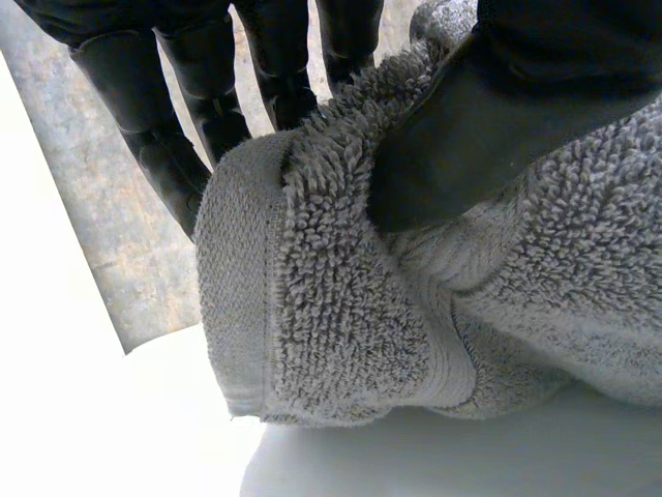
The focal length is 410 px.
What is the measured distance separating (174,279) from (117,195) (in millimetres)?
154

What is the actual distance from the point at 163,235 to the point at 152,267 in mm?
54

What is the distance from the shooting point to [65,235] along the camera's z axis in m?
0.599

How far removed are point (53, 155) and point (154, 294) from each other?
9.89 inches

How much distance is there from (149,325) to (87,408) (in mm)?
208

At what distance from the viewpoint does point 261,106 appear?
2.095ft

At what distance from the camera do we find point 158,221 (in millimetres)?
633

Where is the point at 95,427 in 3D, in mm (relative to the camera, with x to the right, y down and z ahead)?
(-241, 179, 410)

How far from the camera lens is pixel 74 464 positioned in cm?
36.0

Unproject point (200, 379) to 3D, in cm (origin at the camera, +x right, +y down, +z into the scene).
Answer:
(-14.7, 14.3, 45.2)

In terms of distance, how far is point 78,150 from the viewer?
1.962ft

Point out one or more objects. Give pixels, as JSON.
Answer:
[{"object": "towel", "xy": [353, 332]}, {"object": "table", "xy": [413, 457]}]

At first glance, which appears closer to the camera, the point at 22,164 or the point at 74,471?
the point at 74,471

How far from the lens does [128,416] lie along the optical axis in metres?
0.413

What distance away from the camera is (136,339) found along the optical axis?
64.6 centimetres

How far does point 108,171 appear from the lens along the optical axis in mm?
610
